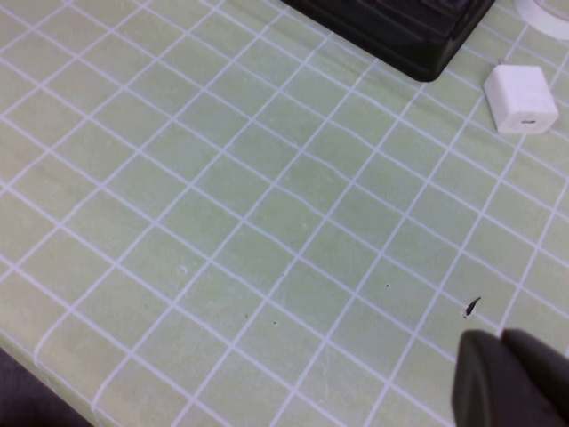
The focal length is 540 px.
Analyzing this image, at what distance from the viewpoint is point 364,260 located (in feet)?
1.326

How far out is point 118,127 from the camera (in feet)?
1.400

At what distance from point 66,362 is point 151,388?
0.184 feet

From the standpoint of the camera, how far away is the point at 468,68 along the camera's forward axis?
1.703 feet

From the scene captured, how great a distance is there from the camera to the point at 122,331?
0.354 metres

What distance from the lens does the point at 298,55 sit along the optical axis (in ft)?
1.620

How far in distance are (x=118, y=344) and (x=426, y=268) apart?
0.227 meters

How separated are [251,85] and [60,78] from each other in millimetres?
155

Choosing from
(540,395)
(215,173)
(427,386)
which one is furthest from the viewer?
(215,173)

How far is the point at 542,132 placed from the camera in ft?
1.615

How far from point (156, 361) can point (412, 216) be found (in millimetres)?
221

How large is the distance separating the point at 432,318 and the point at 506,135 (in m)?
0.197

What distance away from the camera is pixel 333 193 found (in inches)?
16.84

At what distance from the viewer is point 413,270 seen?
406mm

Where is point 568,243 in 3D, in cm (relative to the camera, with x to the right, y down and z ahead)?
(23.1, 1.5, 43.9)

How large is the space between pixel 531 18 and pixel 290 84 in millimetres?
281

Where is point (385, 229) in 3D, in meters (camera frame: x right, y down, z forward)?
(0.080, 0.003, 0.420)

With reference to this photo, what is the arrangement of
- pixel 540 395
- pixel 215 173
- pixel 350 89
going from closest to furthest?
1. pixel 540 395
2. pixel 215 173
3. pixel 350 89

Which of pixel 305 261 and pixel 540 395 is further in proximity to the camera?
pixel 305 261

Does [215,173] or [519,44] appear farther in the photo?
[519,44]

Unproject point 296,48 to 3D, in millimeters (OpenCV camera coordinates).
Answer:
(13, -162, 498)

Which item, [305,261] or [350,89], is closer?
[305,261]

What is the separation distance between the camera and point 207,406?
34.1 centimetres
